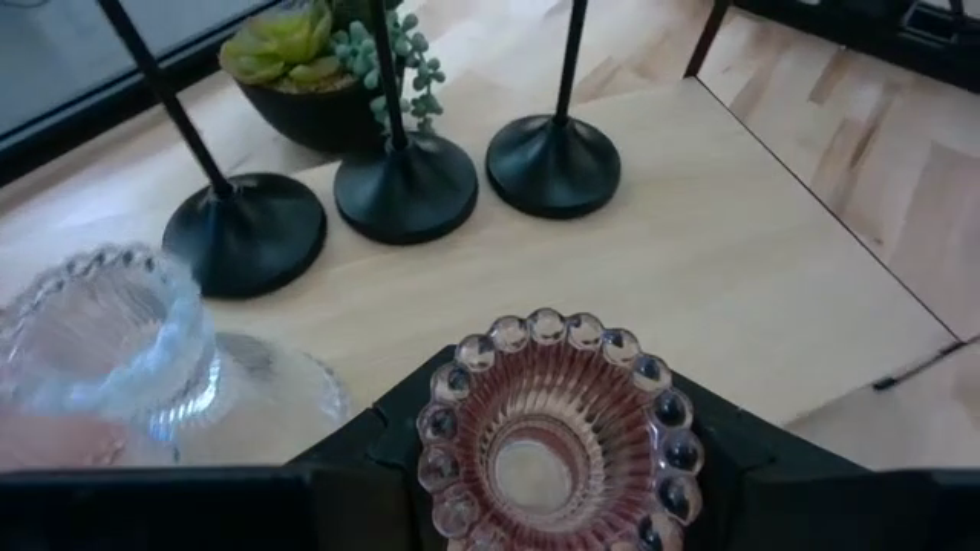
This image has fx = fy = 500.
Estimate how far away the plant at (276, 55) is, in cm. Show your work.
Physical size ≈ 5.6 cm
Endpoints: (224, 68), (329, 43)
Apparent size = √((329 − 224)² + (68 − 43)²) = 108 px
Distance = focal length × physical size ÷ apparent size = 500 × 5.6 ÷ 108 = 25.9 cm
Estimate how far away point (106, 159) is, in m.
0.314
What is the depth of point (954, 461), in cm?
22.8
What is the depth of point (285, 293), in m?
0.214
